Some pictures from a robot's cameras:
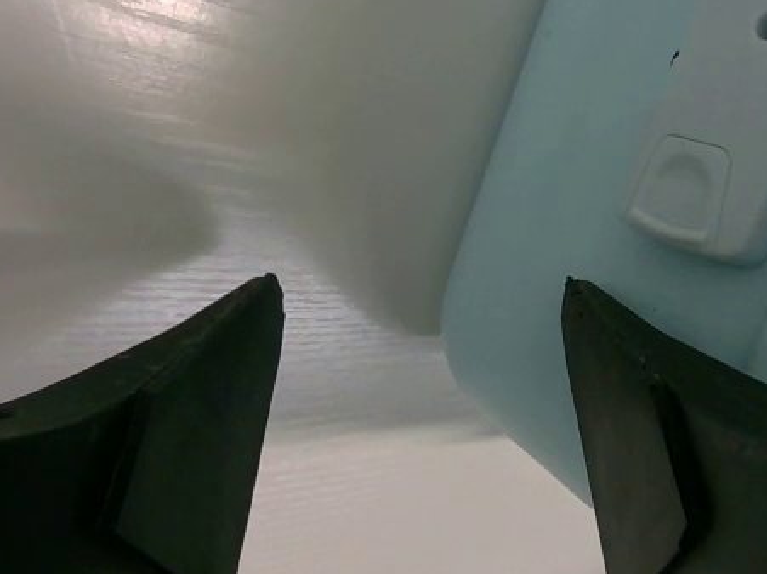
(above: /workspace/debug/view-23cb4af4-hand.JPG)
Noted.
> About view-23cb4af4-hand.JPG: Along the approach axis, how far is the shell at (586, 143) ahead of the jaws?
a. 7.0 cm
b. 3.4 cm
b
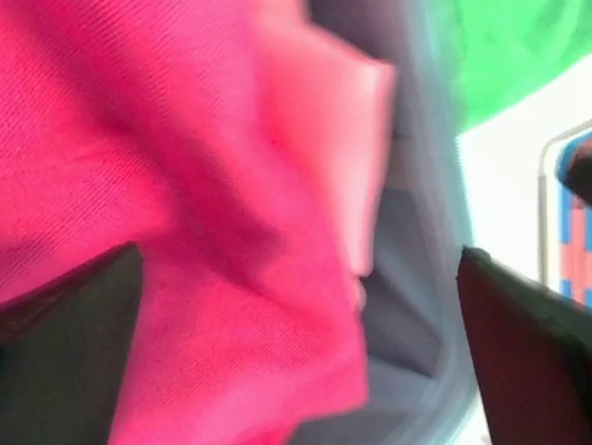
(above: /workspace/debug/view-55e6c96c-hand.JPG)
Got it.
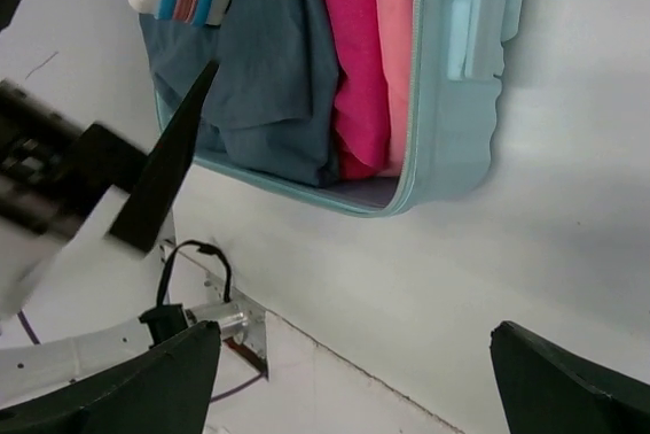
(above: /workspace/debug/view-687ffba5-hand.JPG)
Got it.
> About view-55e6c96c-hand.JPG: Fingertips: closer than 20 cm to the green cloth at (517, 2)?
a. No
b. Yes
a
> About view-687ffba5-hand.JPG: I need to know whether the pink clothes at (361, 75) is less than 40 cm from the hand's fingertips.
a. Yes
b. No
a
